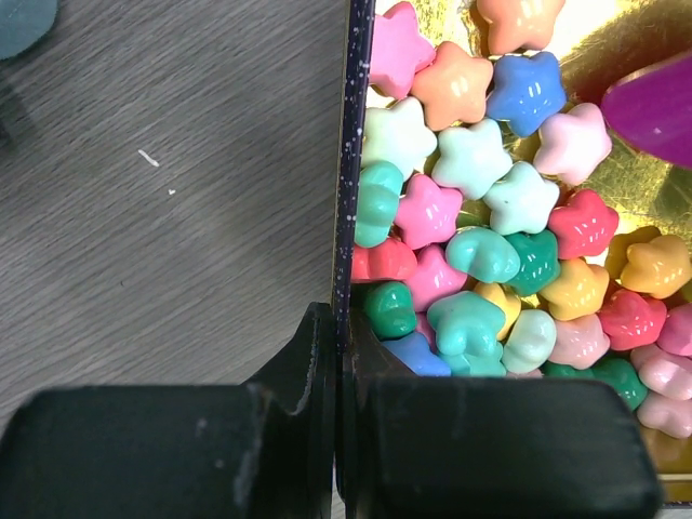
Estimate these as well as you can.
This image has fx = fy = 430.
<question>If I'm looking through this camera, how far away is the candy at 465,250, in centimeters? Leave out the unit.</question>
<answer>15.1</answer>
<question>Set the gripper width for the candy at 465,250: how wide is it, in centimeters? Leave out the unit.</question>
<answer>1.8</answer>
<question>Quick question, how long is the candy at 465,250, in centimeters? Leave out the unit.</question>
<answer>2.6</answer>
